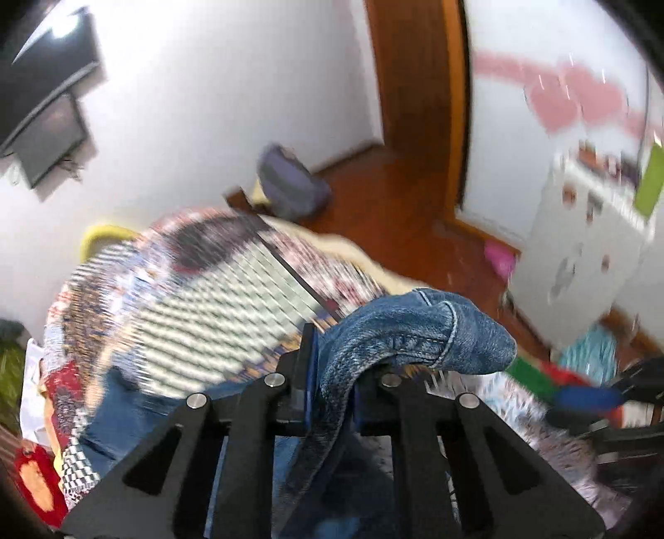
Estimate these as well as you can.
The distance from the camera to the spot at pixel <337, 171> minus the distance to the spot at pixel <268, 206> comes out to 30cm.
The segment joining the spot at pixel <391, 81> and the spot at pixel <516, 213> has a length of 132cm.
In camera coordinates, the spot at pixel <133, 269> has a depth of 46cm.
Between the spot at pixel <323, 155> and the spot at pixel <379, 212>, the object deeper in the scene is the spot at pixel <323, 155>.
Looking through the camera, the spot at pixel <516, 213> is about 85cm away.
From the lens, the spot at pixel <391, 81> is about 145cm away.
